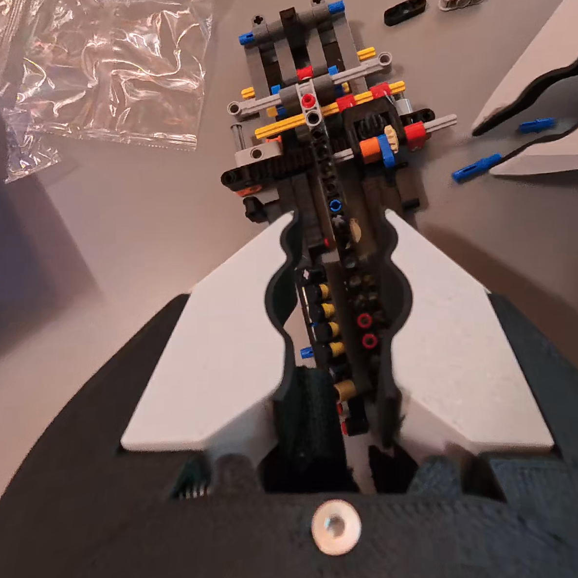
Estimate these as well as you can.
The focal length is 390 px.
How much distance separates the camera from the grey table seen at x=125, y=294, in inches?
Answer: The camera is 8.5 inches from the grey table seen at x=125, y=294.
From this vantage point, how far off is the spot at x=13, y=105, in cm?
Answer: Around 23.7 centimetres.
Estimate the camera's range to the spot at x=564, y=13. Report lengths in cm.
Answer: 12.2 centimetres from the camera.
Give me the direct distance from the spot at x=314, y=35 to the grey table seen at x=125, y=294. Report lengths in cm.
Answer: Somewhere around 16.5 centimetres.
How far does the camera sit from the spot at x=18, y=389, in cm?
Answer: It's about 22.4 centimetres away.
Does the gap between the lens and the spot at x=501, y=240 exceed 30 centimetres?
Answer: No.
